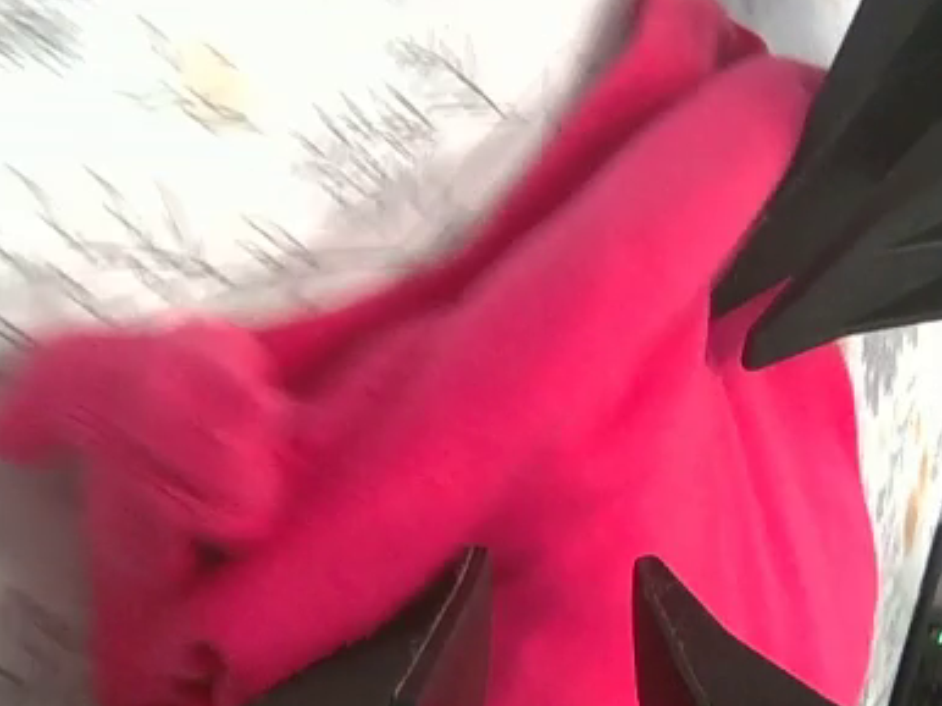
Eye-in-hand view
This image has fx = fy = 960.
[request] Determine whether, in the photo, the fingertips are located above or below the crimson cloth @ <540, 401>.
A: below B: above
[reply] A
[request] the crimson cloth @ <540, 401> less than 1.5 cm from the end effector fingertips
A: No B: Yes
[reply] A
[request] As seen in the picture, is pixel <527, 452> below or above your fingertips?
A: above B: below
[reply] A
